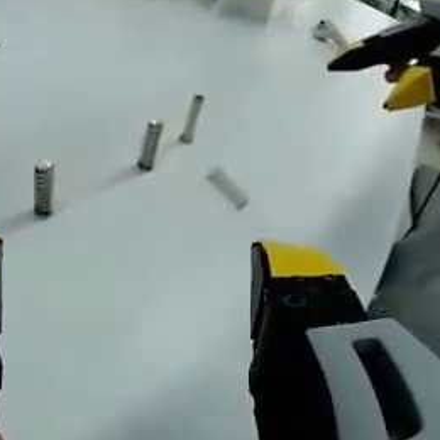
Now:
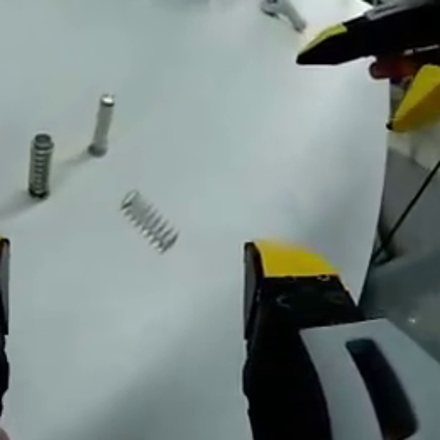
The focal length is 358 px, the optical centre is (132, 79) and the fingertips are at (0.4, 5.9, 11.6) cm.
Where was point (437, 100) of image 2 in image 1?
[417, 90]
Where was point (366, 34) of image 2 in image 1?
[379, 48]
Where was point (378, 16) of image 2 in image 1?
[388, 33]
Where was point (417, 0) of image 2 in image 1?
[420, 20]
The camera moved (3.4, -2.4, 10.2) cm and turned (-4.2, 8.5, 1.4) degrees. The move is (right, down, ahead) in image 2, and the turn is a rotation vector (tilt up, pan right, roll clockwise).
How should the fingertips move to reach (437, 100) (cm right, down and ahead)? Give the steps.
In image 1: (417, 90)
Lens distortion: too large to triangulate
Depth ~ 13.2 cm
Right of the camera ~ 15.4 cm
Down from the camera ~ 1.1 cm
From the fingertips = (right, down, depth) - fingertips = (15.4, 1.1, 13.2) - (0.4, 5.9, 11.6) = (15.0, -4.8, 1.6) cm
Is that point where the fingertips would close? no
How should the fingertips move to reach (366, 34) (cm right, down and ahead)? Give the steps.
In image 1: (379, 48)
Lens distortion: too large to triangulate
Depth ~ 23.2 cm
Right of the camera ~ 18.0 cm
Down from the camera ~ -3.5 cm
From the fingertips = (right, down, depth) - fingertips = (18.0, -3.5, 23.2) - (0.4, 5.9, 11.6) = (17.6, -9.4, 11.6) cm
Is that point where the fingertips would close? no
